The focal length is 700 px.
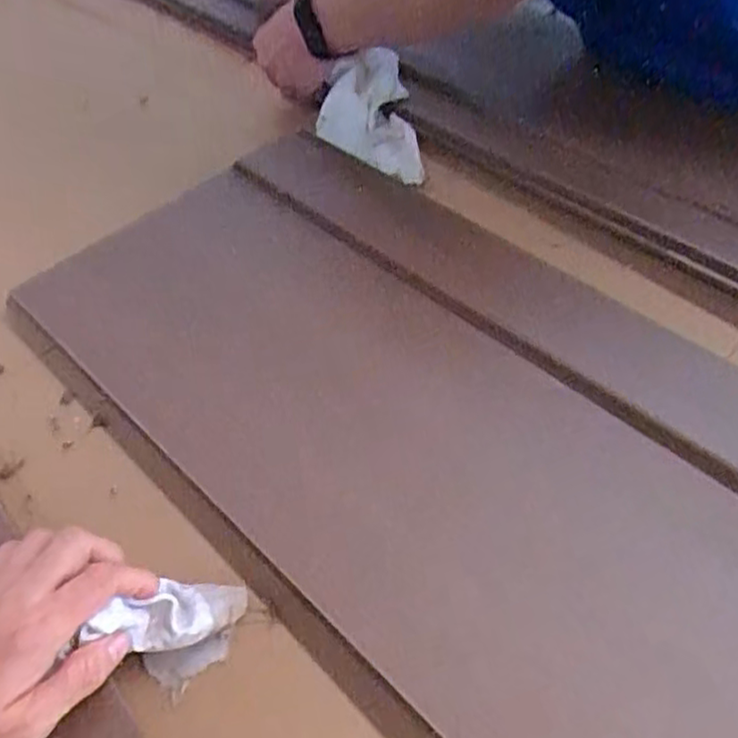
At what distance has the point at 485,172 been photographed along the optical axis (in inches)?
25.70

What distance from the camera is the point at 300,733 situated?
34.8 centimetres

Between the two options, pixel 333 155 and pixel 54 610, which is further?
pixel 333 155

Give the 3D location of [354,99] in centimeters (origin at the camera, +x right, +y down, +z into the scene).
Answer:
(-1.7, -30.7, 79.6)

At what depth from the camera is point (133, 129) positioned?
73.2 centimetres

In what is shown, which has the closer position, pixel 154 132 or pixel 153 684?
pixel 153 684

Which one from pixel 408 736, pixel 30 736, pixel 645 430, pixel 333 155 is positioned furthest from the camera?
pixel 333 155

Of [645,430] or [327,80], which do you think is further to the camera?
[327,80]

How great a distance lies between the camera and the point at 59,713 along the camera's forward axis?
0.310 meters

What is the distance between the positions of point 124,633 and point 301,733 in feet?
0.332

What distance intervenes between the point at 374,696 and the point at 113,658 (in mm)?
131

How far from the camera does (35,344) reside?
51.2 centimetres

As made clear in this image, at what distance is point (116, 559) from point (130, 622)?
32mm

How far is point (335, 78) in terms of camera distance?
72.6 centimetres

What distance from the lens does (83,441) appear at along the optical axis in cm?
46.8

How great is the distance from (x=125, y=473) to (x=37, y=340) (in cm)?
14.5

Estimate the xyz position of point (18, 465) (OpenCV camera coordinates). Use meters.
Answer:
(-0.227, 0.062, 0.451)

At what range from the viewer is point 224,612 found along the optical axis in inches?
14.82

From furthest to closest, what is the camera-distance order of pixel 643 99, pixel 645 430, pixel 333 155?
pixel 643 99, pixel 333 155, pixel 645 430

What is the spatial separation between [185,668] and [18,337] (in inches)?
11.14

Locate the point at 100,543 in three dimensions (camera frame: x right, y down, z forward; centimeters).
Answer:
(-13.7, 8.9, 35.6)

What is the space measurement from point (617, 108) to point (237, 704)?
638 millimetres

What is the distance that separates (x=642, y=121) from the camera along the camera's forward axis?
2.344 ft
